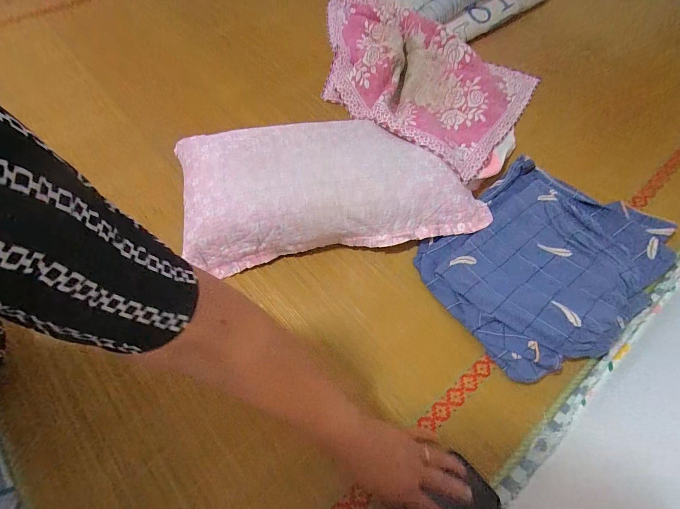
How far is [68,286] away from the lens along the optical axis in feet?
0.62

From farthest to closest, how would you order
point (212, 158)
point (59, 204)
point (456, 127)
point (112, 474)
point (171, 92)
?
point (171, 92)
point (456, 127)
point (212, 158)
point (112, 474)
point (59, 204)

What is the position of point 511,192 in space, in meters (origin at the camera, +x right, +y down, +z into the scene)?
(0.325, -0.118, 0.630)

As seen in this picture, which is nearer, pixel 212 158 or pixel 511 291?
pixel 511 291

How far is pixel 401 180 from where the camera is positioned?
0.56 m

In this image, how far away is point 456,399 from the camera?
0.46 m

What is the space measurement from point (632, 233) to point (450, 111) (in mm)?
413

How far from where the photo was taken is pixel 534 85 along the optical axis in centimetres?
78.1

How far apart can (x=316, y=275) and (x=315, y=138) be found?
26.1cm

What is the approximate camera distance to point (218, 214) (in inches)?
20.82

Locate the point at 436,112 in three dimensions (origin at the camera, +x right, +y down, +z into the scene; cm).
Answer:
(21.2, -31.2, 73.1)

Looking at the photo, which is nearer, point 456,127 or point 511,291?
point 511,291

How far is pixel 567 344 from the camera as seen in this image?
1.525 feet

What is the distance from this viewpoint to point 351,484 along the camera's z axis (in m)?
0.41

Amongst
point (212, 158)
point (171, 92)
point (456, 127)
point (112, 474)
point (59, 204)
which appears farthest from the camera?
point (171, 92)

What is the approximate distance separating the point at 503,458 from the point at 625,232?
0.44 m

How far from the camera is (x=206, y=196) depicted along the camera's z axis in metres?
0.55

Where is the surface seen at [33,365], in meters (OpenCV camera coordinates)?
(-0.436, 0.158, 0.473)

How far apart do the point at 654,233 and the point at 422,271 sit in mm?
408

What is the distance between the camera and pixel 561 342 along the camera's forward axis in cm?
46.5

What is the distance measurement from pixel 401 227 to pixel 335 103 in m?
0.38

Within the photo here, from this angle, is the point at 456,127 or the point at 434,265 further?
the point at 456,127

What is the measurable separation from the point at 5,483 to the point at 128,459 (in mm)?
145
